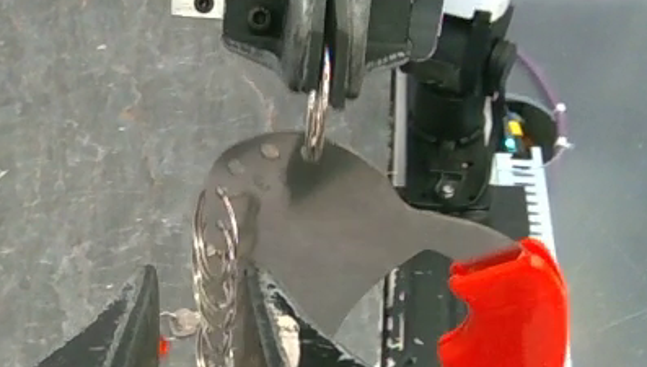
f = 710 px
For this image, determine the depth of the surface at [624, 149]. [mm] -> I'd estimate 674 mm.
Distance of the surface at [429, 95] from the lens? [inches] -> I'd estimate 24.9 in.
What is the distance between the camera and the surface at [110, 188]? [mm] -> I'd estimate 644 mm.
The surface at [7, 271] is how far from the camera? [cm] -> Approximately 58.0 cm.
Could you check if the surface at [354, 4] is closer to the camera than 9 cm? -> no
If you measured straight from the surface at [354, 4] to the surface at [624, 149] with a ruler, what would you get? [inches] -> Around 23.5 in.
